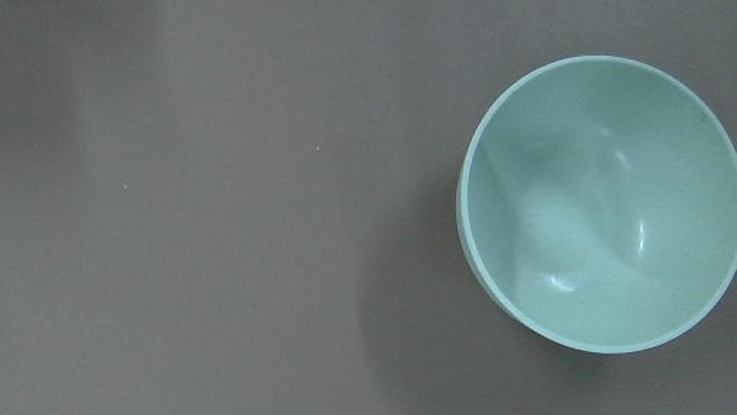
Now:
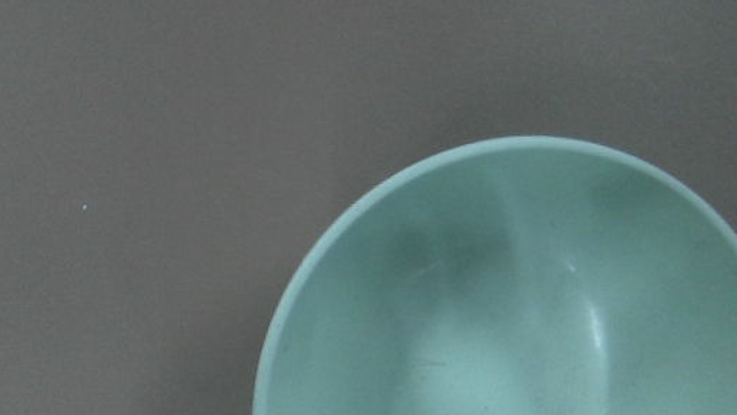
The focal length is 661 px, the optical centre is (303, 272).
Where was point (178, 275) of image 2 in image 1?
[375, 183]
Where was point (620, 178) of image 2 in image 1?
[626, 76]
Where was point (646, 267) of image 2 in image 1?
[649, 129]
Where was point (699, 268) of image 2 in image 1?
[677, 120]
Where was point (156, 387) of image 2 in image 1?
[371, 251]
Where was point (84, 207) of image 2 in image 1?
[316, 151]
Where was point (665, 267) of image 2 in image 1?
[659, 125]
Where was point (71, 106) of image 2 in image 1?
[301, 94]
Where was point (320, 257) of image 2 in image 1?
[479, 133]
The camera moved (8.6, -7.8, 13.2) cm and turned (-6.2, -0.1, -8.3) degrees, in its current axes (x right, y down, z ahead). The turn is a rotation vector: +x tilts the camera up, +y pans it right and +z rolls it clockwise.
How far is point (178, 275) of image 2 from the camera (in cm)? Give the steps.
Same point in image 1: (375, 183)
Lens distortion: small
Corrected for the turn = (375, 183) rotated by (6.2, 0.1, 8.3) degrees = (395, 121)
Parallax in x = 395 − 178 = 217 px
Pixels from centre = 395 − 303 = 92 px
Depth = (focal length × move right − pixels from centre × move ahead) / parallax = (661 × 8.6 − 92 × 13.2) / 217 = (5684.6 − 1214.4) / 217 = 4470.2 / 217 = 20.6 cm
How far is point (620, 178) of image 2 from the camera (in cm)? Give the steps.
Same point in image 1: (626, 76)
Lens distortion: small
Corrected for the turn = (626, 76) rotated by (6.2, 0.1, 8.3) degrees = (670, 47)
Parallax in y = 47 − 178 = -131 px
Pixels from centre = 47 − 272 = -225 px
Depth = (focal length × move down − pixels from centre × move ahead) / parallax = (661 × (-7.8) − (-225) × 13.2) / (-131) = (-5155.8 − (-2970)) / (-131) = -2185.8 / (-131) = 16.7 cm
